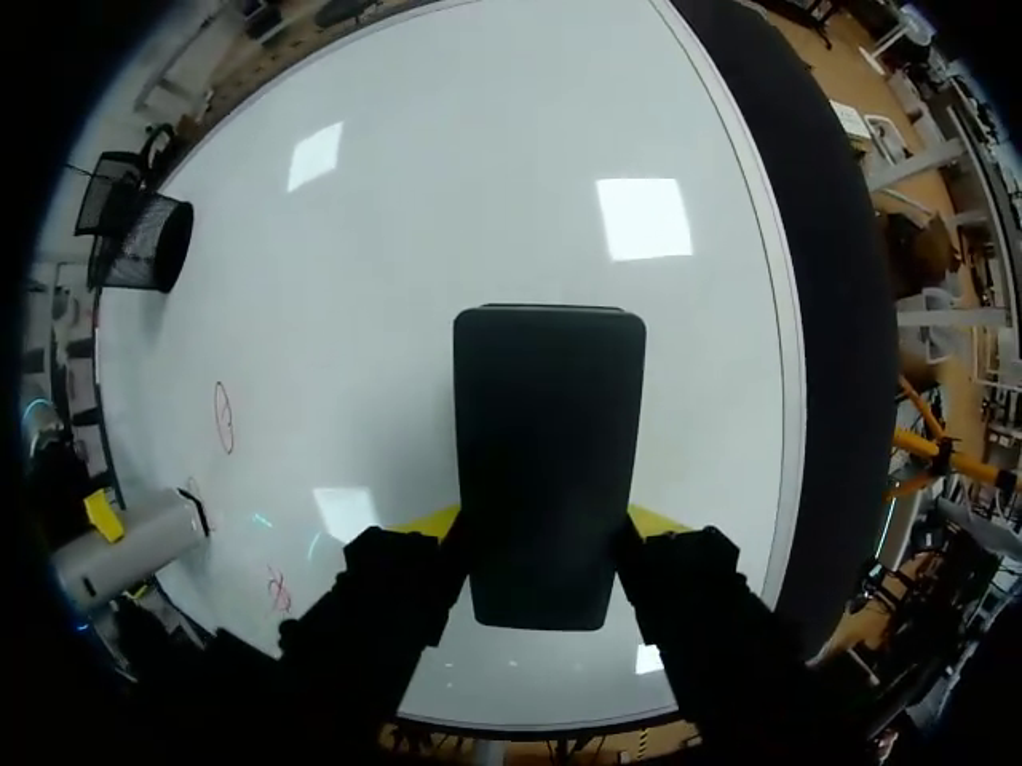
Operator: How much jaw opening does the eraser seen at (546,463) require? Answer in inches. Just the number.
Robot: 2.0
